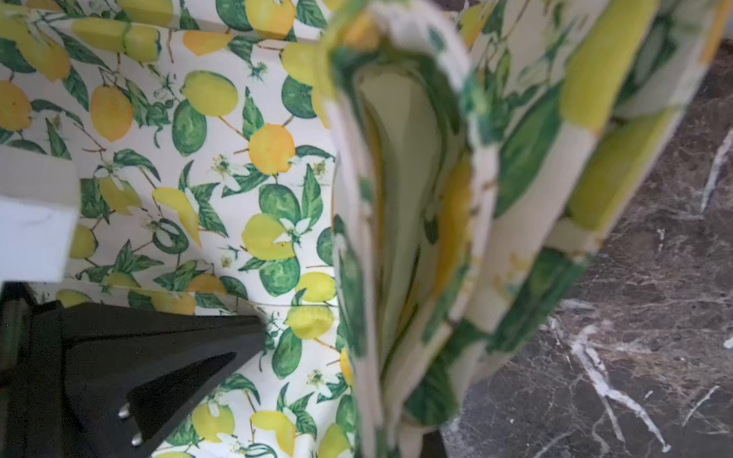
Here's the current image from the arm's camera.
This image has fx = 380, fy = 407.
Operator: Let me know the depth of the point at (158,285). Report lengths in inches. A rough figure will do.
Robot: 9 inches
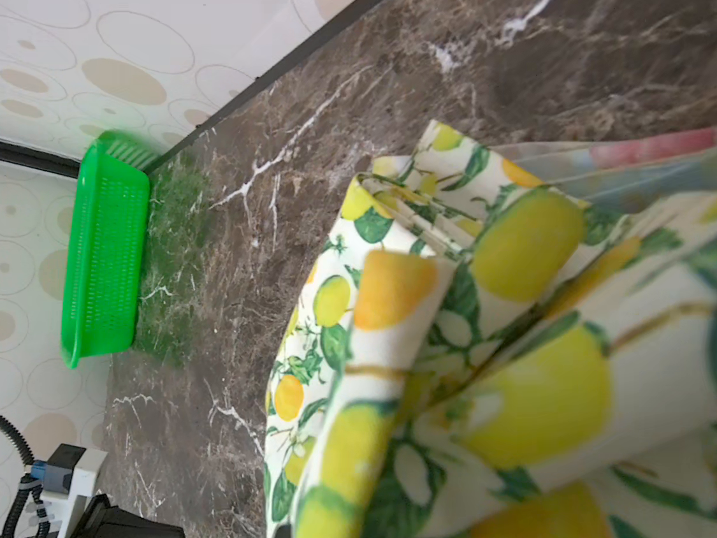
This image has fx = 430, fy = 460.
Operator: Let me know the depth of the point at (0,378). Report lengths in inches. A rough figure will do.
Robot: 31 inches
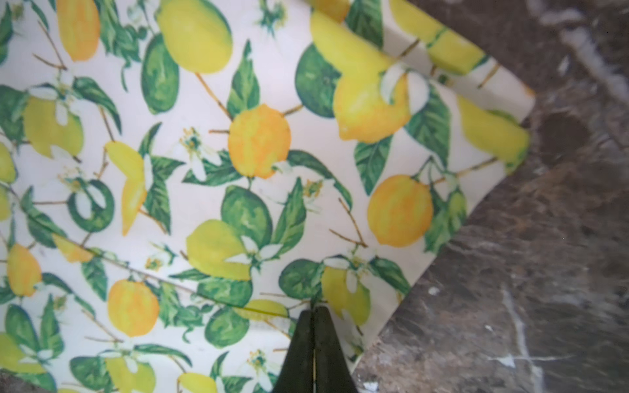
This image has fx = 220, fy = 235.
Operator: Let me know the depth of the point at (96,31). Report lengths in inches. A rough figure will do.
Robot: 3 inches
